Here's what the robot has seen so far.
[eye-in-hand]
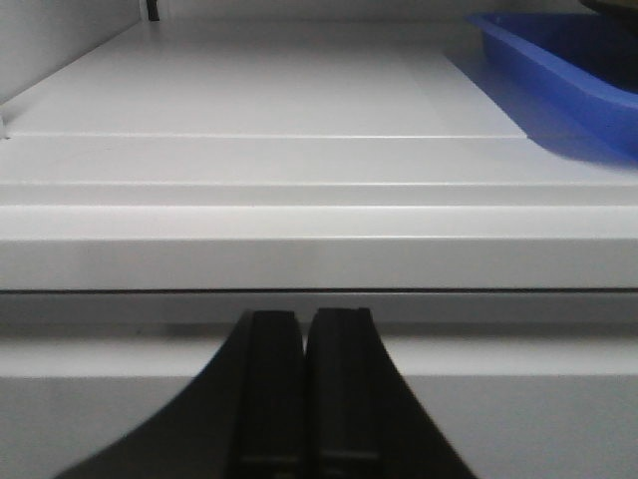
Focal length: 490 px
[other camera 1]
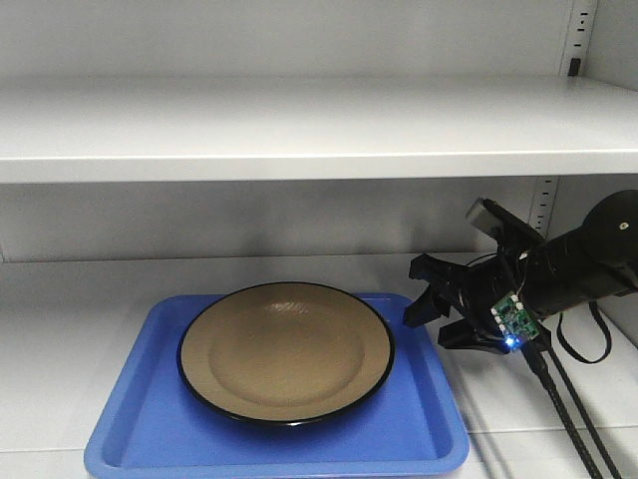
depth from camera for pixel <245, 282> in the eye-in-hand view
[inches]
7.6 in

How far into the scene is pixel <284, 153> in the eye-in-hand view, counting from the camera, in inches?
8.9 in

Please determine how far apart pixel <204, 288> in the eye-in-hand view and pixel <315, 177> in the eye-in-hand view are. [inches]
2.5 in

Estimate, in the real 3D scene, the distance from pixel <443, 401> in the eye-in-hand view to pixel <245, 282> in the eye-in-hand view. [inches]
4.2 in

